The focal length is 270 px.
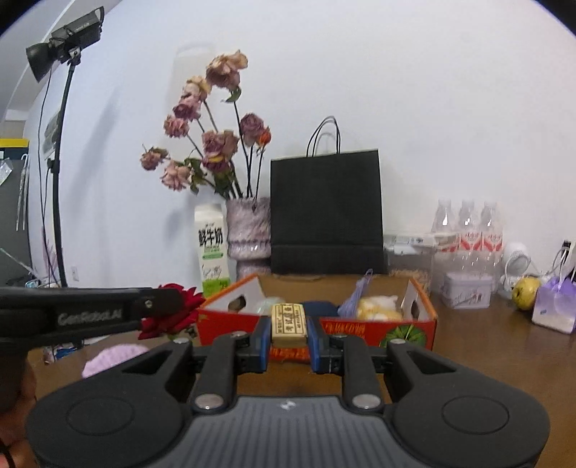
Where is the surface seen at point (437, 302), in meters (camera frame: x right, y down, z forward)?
(0.325, 0.094, 0.518)

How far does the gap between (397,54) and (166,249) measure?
3.244 ft

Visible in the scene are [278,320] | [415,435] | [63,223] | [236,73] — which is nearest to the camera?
[415,435]

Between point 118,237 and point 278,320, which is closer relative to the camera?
point 278,320

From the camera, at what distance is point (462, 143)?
524 mm

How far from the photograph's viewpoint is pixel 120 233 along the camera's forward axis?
1.005 meters

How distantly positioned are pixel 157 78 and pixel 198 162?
594 mm

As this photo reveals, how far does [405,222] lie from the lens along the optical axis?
619 millimetres

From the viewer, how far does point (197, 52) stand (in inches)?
28.86

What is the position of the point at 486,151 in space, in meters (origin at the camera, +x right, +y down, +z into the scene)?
(0.500, -0.277, 0.501)

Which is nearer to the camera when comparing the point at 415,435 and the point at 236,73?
the point at 415,435

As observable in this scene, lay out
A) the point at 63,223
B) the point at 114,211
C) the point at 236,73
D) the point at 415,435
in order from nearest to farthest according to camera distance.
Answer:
the point at 415,435 → the point at 236,73 → the point at 114,211 → the point at 63,223

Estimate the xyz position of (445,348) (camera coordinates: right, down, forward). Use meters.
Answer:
(0.232, 0.131, 0.334)

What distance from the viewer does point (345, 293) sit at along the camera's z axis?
536 millimetres

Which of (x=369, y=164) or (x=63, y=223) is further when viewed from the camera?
(x=63, y=223)

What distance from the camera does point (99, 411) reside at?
0.042 metres

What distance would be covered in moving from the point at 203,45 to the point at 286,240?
2.698ft

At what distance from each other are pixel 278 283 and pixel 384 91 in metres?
0.563

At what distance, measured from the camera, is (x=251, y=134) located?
52.3 cm

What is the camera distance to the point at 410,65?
0.522 m

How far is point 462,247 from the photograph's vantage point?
1.732ft

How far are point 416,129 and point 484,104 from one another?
22.4cm

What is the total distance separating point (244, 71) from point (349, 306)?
766mm
